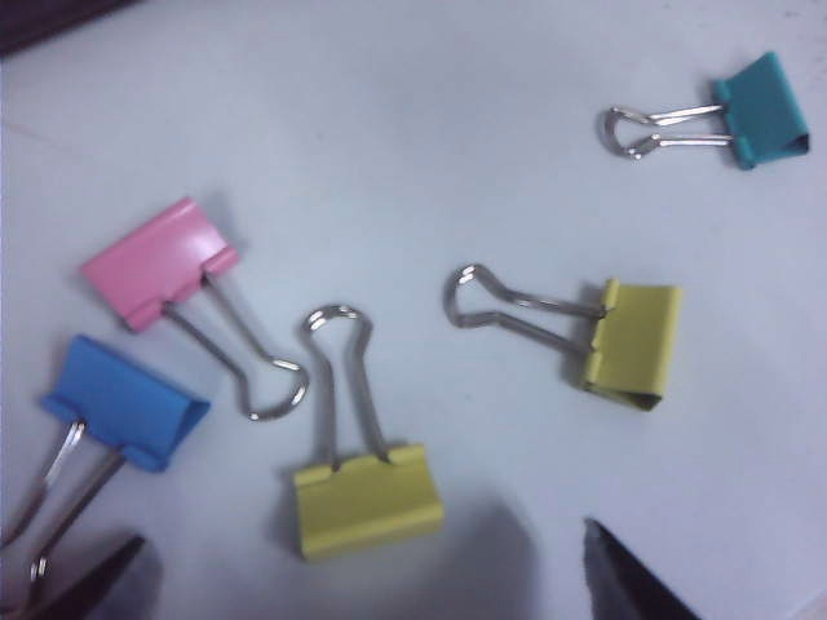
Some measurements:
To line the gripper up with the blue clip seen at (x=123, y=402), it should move 4.7cm to the left and 1.1cm up.
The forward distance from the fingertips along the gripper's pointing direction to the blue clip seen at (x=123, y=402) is 2.2cm.
